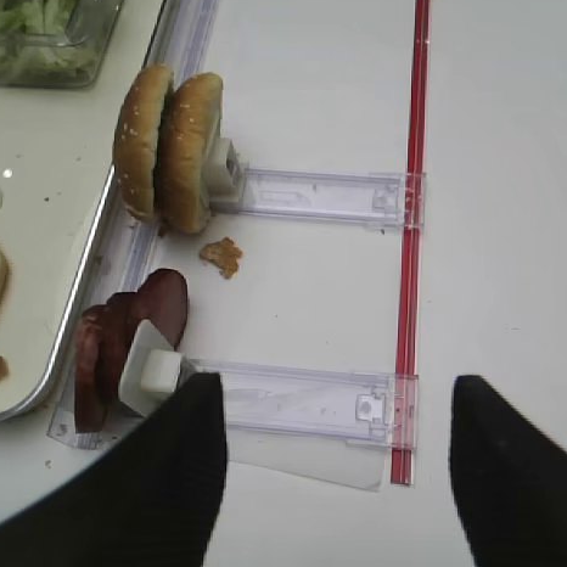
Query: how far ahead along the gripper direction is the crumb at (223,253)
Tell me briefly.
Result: Looks like 238 mm.
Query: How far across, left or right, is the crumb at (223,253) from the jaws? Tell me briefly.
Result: Around 69 mm left.
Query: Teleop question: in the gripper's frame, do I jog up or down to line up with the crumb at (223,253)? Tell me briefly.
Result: It's down.
